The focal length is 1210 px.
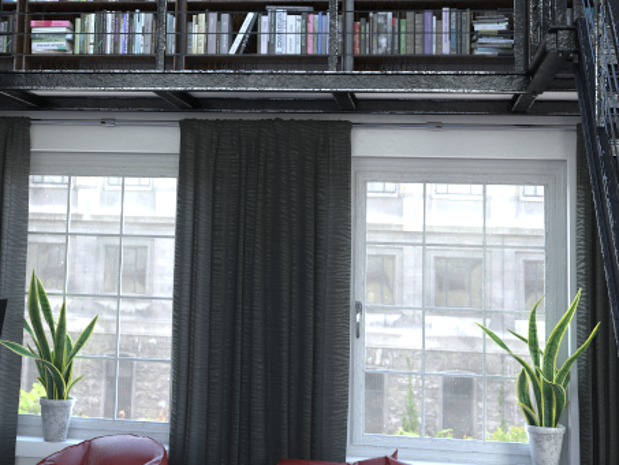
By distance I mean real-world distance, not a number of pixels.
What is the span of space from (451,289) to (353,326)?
56 centimetres

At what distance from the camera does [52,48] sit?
650 cm

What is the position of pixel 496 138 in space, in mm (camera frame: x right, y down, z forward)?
(990, -502, 6531)

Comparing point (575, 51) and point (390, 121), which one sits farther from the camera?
point (390, 121)

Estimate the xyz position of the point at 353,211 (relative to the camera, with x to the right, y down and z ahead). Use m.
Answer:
(0.24, -0.12, 6.72)

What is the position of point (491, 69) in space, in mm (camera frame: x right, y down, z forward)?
(969, -875, 6527)

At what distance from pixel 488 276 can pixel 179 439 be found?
1.86m

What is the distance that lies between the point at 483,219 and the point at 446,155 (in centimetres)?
41

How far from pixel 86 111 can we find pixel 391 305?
200cm

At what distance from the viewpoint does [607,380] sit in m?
6.36

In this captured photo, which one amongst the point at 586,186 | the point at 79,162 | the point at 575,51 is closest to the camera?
the point at 575,51

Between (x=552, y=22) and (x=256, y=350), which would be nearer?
(x=552, y=22)

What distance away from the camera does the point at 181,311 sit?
21.6 feet

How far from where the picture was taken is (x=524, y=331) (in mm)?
6644

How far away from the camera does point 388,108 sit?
653cm

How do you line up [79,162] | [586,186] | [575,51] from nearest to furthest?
[575,51] < [586,186] < [79,162]

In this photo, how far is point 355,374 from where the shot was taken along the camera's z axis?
6.70m

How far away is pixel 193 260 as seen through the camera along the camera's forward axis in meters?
6.57

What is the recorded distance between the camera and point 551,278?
21.7ft

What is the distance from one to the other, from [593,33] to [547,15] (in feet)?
3.33

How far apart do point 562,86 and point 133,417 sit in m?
2.99

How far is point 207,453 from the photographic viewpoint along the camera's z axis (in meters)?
6.51
